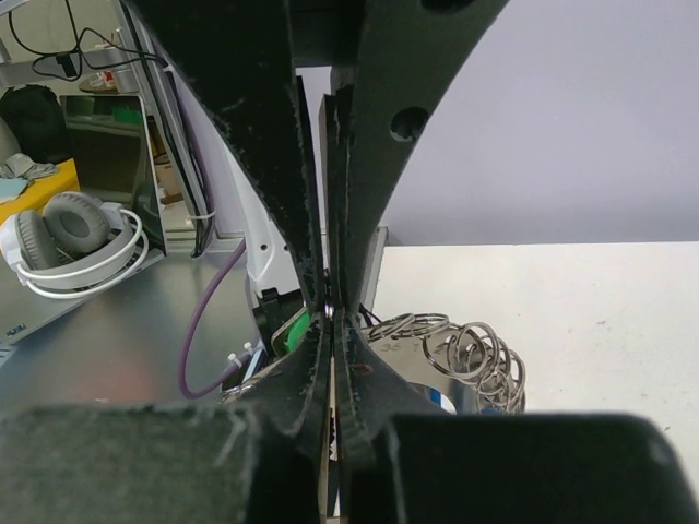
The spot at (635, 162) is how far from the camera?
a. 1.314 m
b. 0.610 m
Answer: b
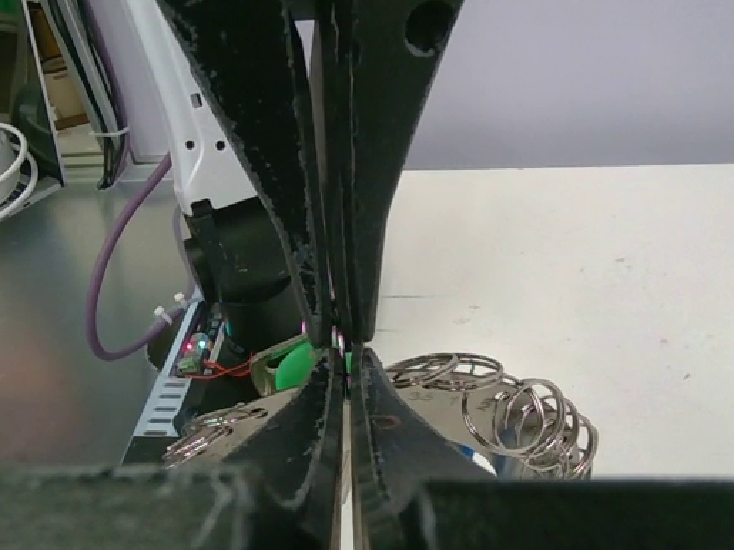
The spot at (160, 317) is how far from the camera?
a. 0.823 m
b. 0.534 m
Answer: b
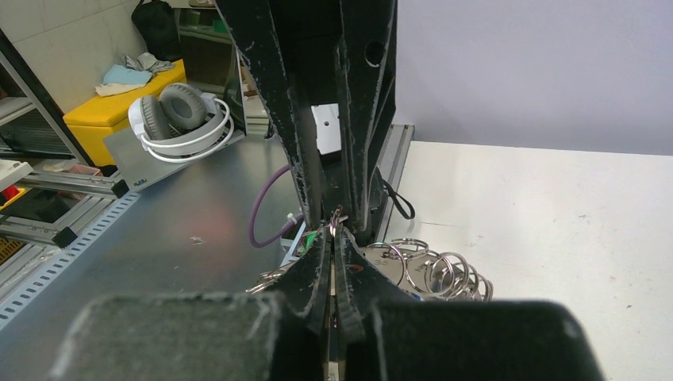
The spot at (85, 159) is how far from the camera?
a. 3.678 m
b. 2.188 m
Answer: b
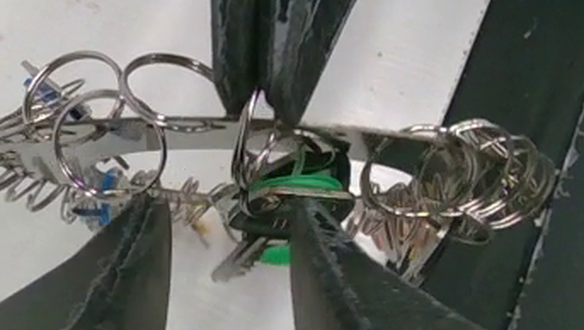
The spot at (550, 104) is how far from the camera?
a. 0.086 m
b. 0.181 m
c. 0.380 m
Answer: c
